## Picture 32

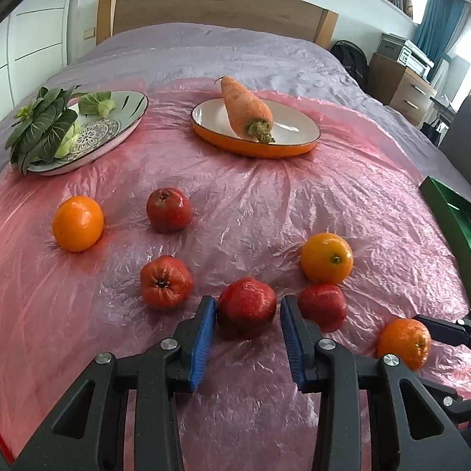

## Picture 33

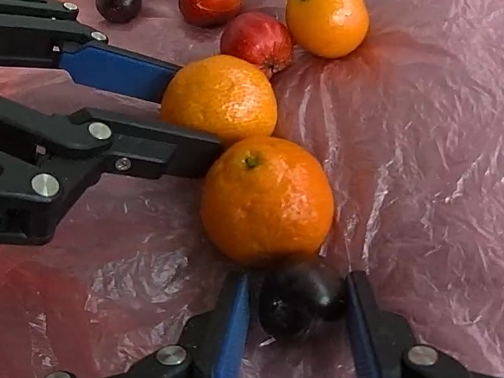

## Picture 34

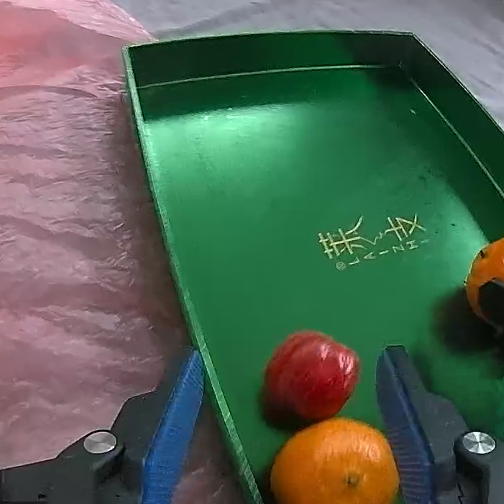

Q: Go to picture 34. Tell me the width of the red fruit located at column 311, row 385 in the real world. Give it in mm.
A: 33 millimetres
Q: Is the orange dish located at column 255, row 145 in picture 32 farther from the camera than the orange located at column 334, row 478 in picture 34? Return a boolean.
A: true
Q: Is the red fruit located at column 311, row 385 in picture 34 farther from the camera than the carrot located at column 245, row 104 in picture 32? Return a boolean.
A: false
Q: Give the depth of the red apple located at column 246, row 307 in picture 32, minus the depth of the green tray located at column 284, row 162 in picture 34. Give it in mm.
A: -137 millimetres
